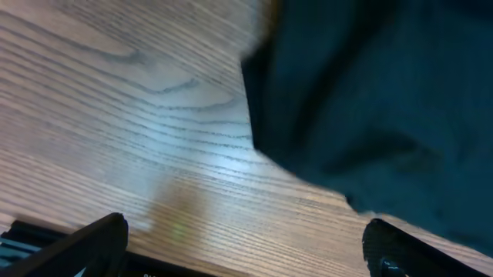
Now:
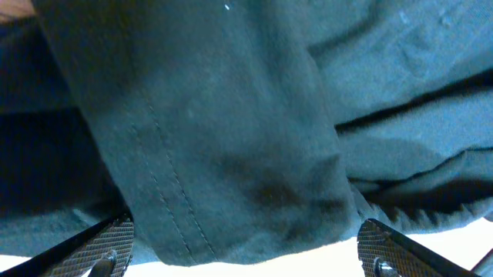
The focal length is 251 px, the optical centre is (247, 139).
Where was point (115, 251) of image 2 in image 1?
on the gripper
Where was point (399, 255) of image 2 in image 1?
on the gripper
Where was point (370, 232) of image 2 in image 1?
on the gripper
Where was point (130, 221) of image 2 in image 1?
on the gripper
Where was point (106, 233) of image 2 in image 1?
on the gripper
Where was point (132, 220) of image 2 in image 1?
on the gripper
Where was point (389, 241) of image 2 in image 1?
on the gripper
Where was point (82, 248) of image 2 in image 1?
on the gripper
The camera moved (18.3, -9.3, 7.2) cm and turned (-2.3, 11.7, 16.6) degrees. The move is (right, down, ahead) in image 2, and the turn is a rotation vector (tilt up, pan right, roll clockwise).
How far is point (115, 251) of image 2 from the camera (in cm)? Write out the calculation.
Match in image 1: it moves with the camera, so can't triangulate
Depth by eye ≈ 8.3 cm
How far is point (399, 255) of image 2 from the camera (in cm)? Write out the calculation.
Match in image 1: it moves with the camera, so can't triangulate
Depth by eye ≈ 7.1 cm
